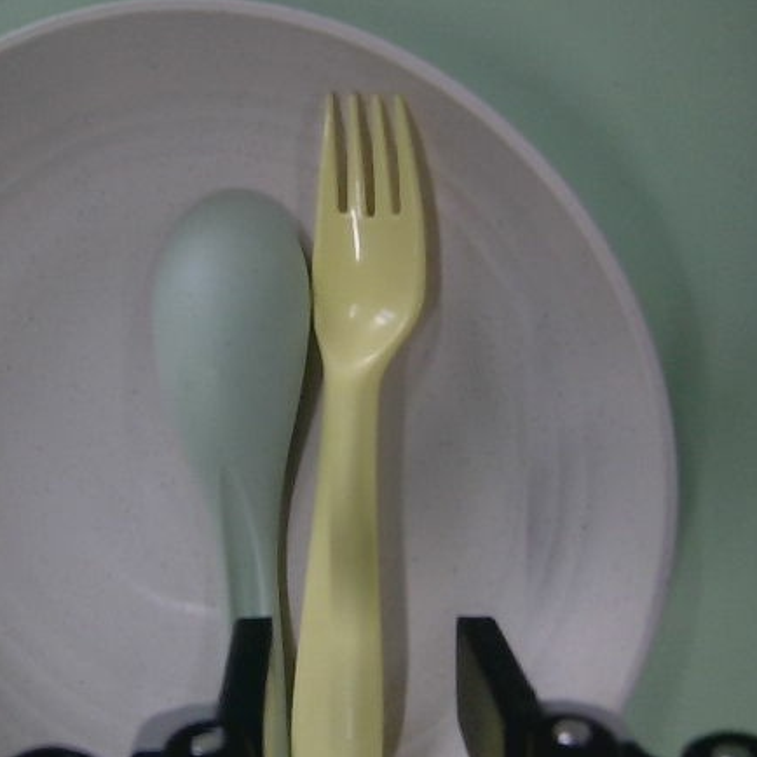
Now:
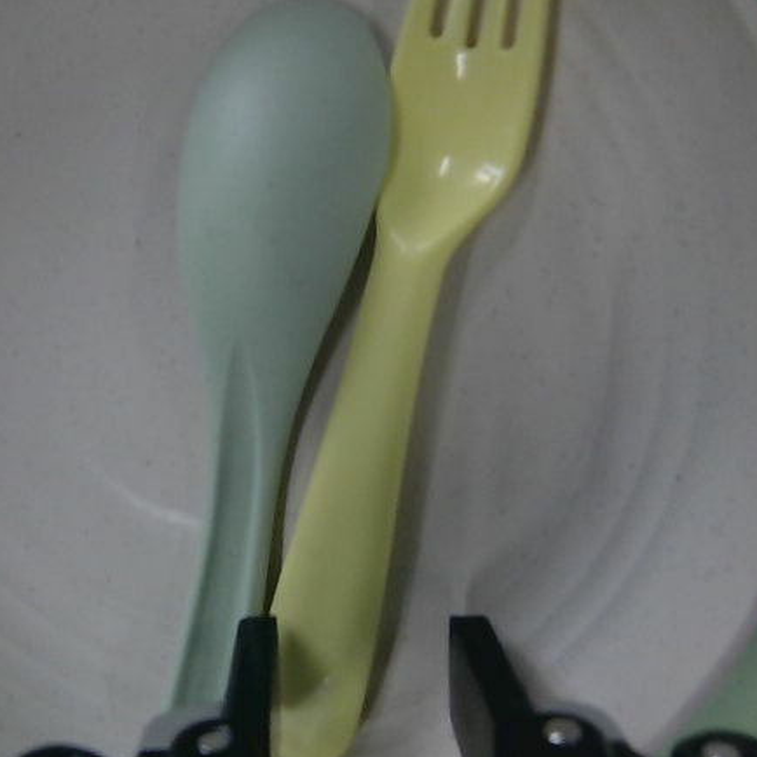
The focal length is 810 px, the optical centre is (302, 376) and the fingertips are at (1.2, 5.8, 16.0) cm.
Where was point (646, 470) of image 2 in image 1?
[559, 524]
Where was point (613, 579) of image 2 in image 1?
[548, 617]
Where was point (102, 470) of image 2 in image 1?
[127, 576]
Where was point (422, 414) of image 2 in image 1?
[382, 500]
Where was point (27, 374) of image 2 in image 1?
[57, 505]
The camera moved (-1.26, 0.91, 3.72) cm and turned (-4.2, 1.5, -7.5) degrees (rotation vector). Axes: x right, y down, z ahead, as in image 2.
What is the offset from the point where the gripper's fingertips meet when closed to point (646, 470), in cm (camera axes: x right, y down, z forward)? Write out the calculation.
Same point in image 1: (559, 524)
Lens distortion: small
With the camera's turn undone = (559, 524) rotated by (4.2, -1.5, 7.5) degrees = (516, 493)
Disparity in x = 516 - 646 = -130 px
Pixels from centre = 516 - 302 = 214 px
Depth = (focal length · move right - pixels from centre · move ahead) / disparity = (810 · (-1.26) - 214 · 3.72) / (-130) = (-1020.6 - 796.08) / (-130) = -1816.68 / (-130) = 14.0 cm
Right of the camera = (x - centre x) · depth / focal length = (646 - 302) · 14.0 / 810 = 5.9 cm
Down from the camera = (y - centre y) · depth / focal length = (470 - 376) · 14.0 / 810 = 1.6 cm
Offset = (right, down, depth) - fingertips = (5.9, 1.6, 14.0) - (1.2, 5.8, 16.0) = (4.7, -4.2, -2.0) cm
Between the fingers? no
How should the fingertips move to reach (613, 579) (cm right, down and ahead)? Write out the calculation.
Same point in image 1: (548, 617)
Lens distortion: small
With the camera's turn undone = (548, 617) rotated by (4.2, -1.5, 7.5) degrees = (492, 580)
Disparity in x = 492 - 613 = -121 px
Pixels from centre = 492 - 302 = 190 px
Depth = (focal length · move right - pixels from centre · move ahead) / disparity = (810 · (-1.26) - 190 · 3.72) / (-121) = (-1020.6 - 706.8) / (-121) = -1727.4 / (-121) = 14.3 cm
Right of the camera = (x - centre x) · depth / focal length = (613 - 302) · 14.3 / 810 = 5.5 cm
Down from the camera = (y - centre y) · depth / focal length = (579 - 376) · 14.3 / 810 = 3.6 cm
Offset = (right, down, depth) - fingertips = (5.5, 3.6, 14.3) - (1.2, 5.8, 16.0) = (4.3, -2.2, -1.7) cm
Between the fingers? no
